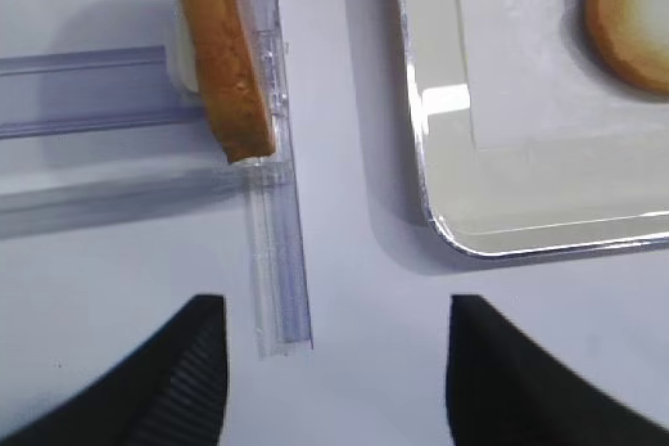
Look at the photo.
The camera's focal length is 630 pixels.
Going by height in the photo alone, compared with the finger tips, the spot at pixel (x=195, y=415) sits lower.
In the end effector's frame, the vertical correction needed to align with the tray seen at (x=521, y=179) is 0.03 meters down.
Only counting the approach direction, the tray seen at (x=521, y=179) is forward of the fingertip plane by 0.18 meters.
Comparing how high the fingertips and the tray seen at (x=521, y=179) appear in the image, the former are lower.
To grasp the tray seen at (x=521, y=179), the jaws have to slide right.
